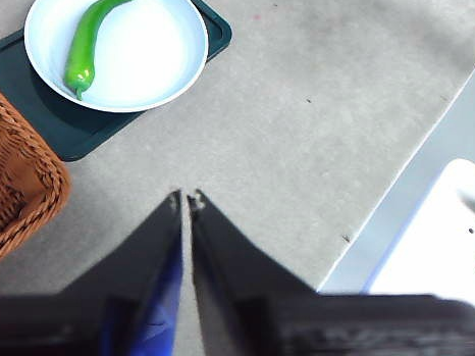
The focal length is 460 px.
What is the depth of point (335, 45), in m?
0.605
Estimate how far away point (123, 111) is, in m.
0.482
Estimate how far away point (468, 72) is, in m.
0.619
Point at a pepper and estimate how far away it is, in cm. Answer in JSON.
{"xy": [81, 70], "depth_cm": 48.6}
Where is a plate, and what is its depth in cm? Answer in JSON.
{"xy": [153, 40], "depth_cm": 55.3}
